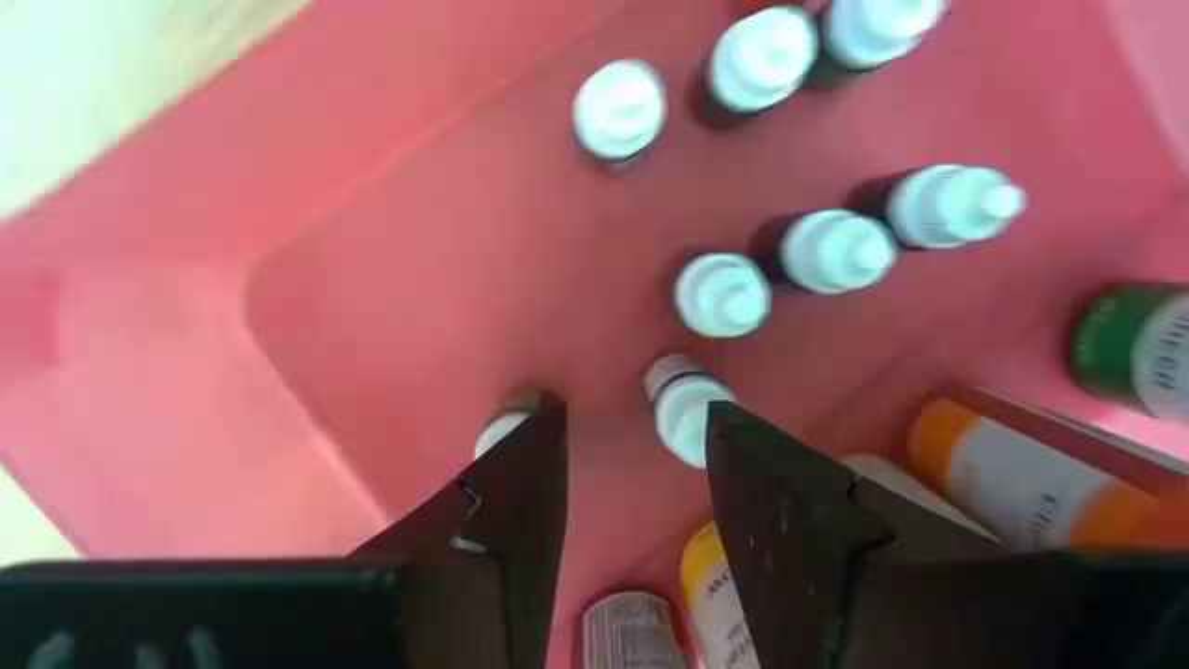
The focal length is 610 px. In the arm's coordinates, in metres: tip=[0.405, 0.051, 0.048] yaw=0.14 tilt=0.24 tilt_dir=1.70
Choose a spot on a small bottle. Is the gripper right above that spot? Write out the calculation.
Small bottle: at (682, 391)
Spot straight below the gripper: (629, 376)
Error right in the picture ≈ 0.009 m
Error up in the picture ≈ 0.003 m
Picture right, in the arm's axes = (cos(yaw), sin(yaw)) = (cos(0.14), sin(0.14)) = (0.990, 0.140)
Picture up, in the arm's axes = (-sin(yaw), cos(yaw)) = (-0.140, 0.990)
Move = error right * picture right + error up * picture up = 0.009 * (0.990, 0.140) + 0.003 * (-0.140, 0.990) = (0.008, 0.004) m
Target = tip + move = (0.405, 0.051) + (0.008, 0.004) = (0.413, 0.055) m
Distance to move = sqrt(0.008^2 + 0.004^2) = 0.009 m
Lined up (within 0.02 m)? 0.009 < 0.02, so yes
